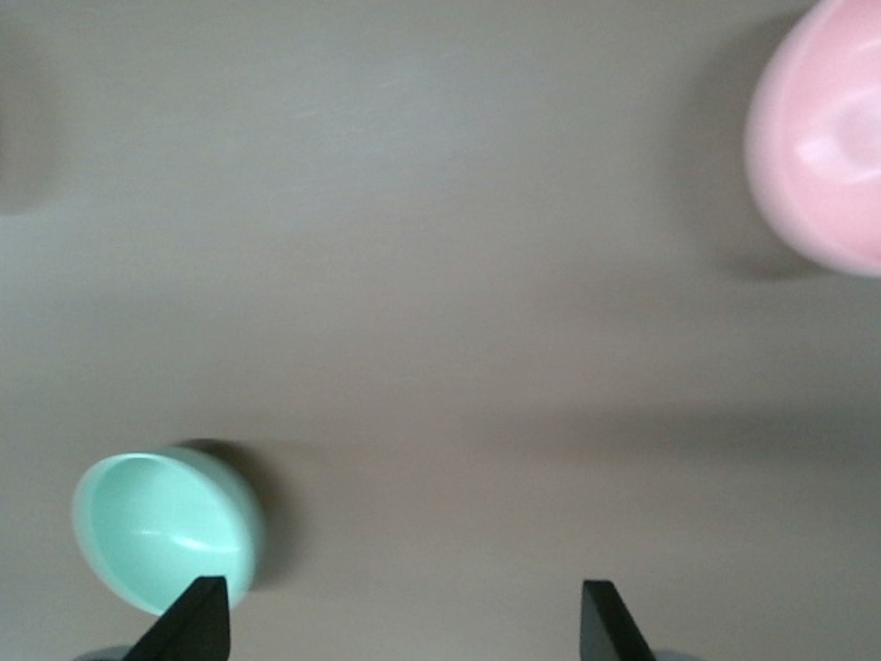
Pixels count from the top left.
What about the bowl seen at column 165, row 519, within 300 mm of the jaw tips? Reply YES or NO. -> NO.
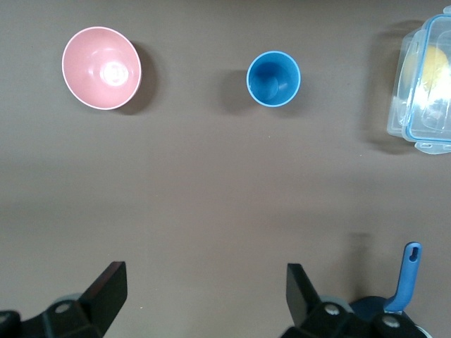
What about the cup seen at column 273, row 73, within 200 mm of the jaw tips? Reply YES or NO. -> NO.
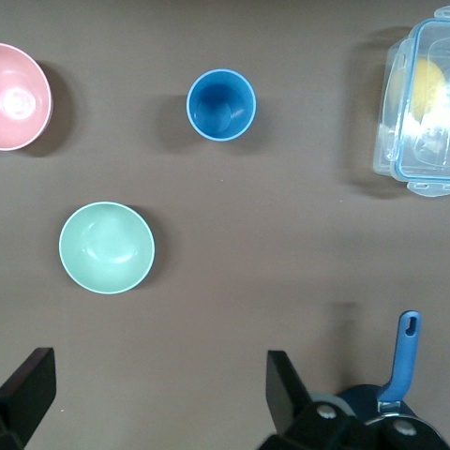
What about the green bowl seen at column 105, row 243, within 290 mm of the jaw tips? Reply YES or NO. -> NO.
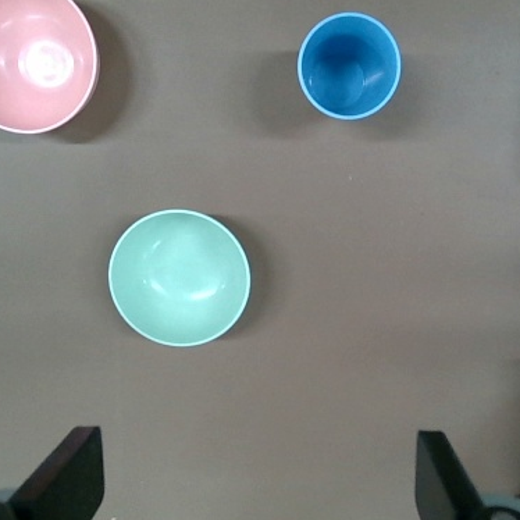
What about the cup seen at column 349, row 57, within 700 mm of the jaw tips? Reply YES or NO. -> YES.
